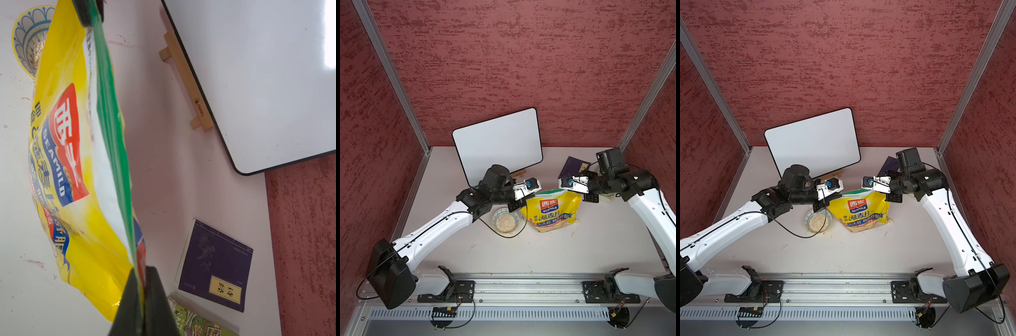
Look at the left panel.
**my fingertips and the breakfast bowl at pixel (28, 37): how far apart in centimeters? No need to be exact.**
35

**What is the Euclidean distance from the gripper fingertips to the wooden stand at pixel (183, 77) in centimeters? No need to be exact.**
37

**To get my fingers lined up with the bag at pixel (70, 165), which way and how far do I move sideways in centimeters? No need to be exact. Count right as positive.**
-5

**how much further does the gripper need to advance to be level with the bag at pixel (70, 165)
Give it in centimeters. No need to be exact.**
5

